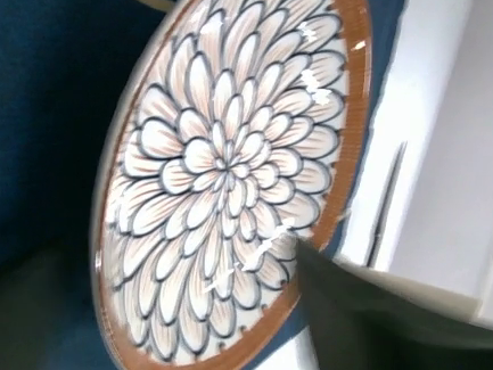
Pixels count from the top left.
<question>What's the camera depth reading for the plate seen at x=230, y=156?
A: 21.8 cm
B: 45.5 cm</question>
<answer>A: 21.8 cm</answer>
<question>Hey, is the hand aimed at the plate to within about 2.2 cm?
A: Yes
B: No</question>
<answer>B: No</answer>
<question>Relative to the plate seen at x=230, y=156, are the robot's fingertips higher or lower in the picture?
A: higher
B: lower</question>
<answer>B: lower</answer>
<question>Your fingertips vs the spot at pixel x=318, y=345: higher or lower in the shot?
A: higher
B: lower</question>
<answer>A: higher</answer>
